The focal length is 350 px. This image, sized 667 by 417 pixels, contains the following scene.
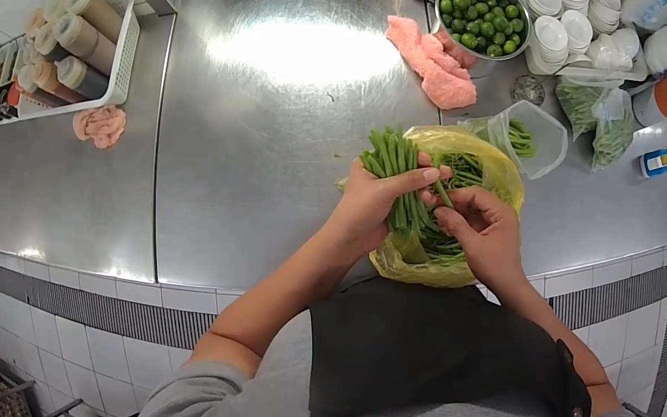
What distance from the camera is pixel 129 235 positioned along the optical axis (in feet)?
2.074

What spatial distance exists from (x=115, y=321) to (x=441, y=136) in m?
2.004

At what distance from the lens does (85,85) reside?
53.3 cm

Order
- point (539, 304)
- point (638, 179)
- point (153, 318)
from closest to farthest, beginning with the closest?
point (539, 304) < point (638, 179) < point (153, 318)

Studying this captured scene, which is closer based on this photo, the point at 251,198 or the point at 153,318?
the point at 251,198

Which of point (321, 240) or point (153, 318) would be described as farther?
point (153, 318)

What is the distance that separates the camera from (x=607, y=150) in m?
0.512

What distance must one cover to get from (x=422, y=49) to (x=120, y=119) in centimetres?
62.8

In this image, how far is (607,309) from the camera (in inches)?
60.28

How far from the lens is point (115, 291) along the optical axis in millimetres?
1585

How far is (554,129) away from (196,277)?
658mm

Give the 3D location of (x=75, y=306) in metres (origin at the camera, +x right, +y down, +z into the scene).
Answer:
(-1.575, 0.663, 1.655)

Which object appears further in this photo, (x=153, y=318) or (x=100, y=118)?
(x=153, y=318)

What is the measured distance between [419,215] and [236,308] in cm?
24.2

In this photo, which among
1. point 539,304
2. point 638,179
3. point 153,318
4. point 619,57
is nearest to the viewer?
point 539,304

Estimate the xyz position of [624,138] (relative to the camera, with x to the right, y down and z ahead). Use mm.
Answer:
(569, -115, 500)

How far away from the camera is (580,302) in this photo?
1.533m

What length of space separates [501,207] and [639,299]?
206.8 cm

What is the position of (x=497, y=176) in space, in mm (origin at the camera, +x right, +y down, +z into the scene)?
(233, -41, 460)

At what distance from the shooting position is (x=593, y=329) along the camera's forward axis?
56.47 inches

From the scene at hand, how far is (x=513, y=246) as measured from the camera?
337mm

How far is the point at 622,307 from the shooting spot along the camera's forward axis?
1504 mm

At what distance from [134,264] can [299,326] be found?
19.78 inches
